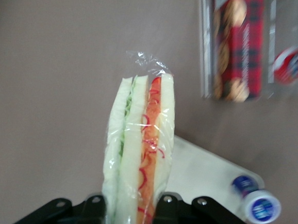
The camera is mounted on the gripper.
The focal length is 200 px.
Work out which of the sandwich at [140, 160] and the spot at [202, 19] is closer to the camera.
The sandwich at [140, 160] is in front.
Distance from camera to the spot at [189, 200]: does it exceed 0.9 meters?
No.
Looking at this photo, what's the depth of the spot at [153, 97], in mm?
It's 164 millimeters away.
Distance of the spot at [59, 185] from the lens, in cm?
Roughly 43.7 centimeters.
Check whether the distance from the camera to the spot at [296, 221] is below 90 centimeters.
Yes.
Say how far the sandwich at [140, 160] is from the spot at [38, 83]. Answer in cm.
I'd say 36.5 centimeters.
